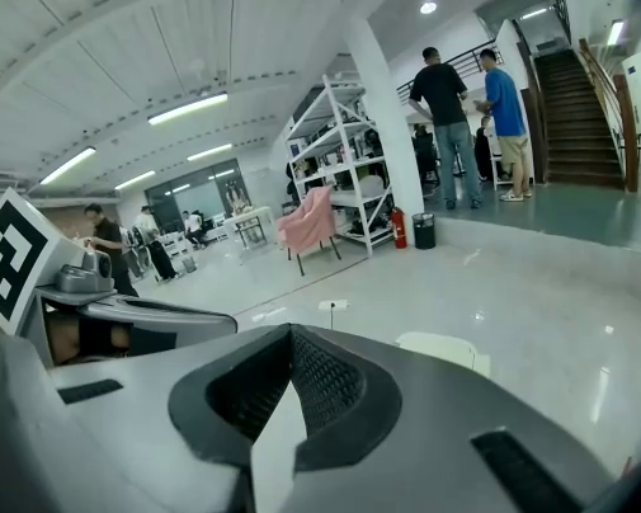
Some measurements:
what depth is the surface at column 265, row 201 at 4.96 meters
For this image, determine the depth of the surface at column 269, row 156. 4.72 meters
What distance is the surface at column 250, row 279 from the camera at? 2.28 meters
i need the depth for the surface at column 125, row 177 3.05 meters
distance camera the surface at column 216, row 65 1.49 meters
How far does the camera sit from the surface at column 279, row 126? 4.21 meters
Depth reading at the surface at column 272, row 76? 2.20 meters
Please determine how far apart the surface at column 279, row 126 and the surface at column 265, row 201 are. 2.05 meters
